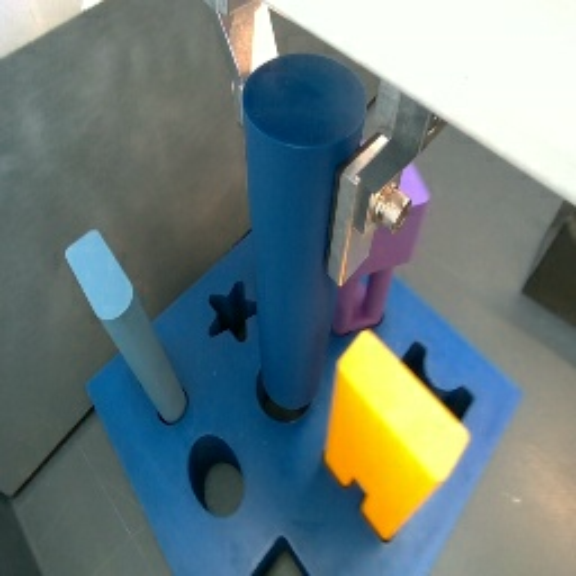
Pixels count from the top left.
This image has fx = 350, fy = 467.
Operator: Next, the distance between the spot at <30, 379> and the spot at <397, 208>. In cm, please. Just the number.
Robot: 30.1
Operator: In this image, which is closer: the spot at <266, 183> or the board near <181, 417>?
Robot: spot at <266, 183>
Operator: Which is the closer of the two, the spot at <520, 453> or the spot at <397, 208>?
Robot: spot at <397, 208>
Operator: From where this photo was taken, how far away is the spot at <127, 433>, in cm? Just the number.
Robot: 25.0
Operator: From where this photo was taken, how far away is the spot at <133, 505>, in cm? Just the number.
Robot: 27.4
